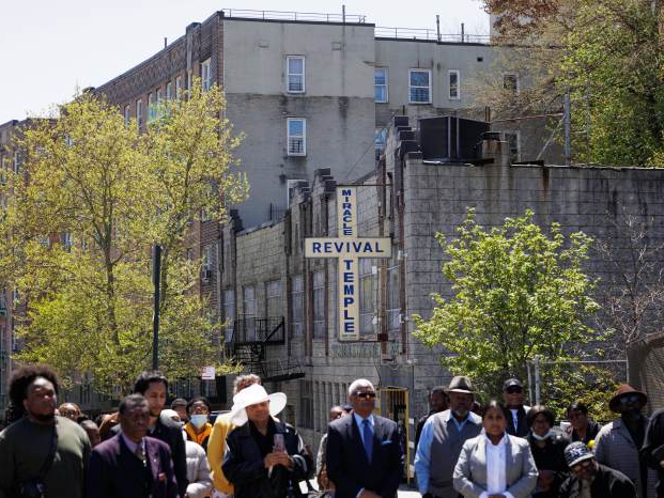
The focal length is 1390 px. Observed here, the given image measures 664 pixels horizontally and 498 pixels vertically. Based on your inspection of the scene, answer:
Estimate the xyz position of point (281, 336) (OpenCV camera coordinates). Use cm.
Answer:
(-175, 304, 4868)

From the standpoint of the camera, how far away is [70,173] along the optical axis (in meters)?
43.1

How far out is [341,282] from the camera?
121 feet

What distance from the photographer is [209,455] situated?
1250 cm

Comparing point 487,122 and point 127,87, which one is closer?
point 487,122

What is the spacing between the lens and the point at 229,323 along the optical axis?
53.4 metres

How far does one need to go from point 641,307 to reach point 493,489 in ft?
67.4

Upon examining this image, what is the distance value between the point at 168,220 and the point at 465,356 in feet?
65.0

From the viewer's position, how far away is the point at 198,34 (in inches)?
2351

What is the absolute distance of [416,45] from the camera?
61.2 metres

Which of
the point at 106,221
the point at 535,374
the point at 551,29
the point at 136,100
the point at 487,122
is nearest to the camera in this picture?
the point at 535,374

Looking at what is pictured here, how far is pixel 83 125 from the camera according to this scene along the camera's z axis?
142ft

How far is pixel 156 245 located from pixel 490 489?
21.7m

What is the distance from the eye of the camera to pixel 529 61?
56522 mm

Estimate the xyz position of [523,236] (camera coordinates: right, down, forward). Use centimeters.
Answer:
(376, -24, 2740)

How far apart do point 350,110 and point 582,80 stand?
13.3 metres

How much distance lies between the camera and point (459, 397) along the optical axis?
44.1 feet

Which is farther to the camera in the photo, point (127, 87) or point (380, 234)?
point (127, 87)

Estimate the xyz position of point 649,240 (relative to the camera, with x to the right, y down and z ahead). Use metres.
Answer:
(8.09, -0.20, 35.55)

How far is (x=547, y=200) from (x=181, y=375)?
1489 centimetres

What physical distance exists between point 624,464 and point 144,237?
31.5 metres

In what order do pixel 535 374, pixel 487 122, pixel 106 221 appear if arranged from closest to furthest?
pixel 535 374 → pixel 487 122 → pixel 106 221

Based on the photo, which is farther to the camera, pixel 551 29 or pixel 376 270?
pixel 551 29
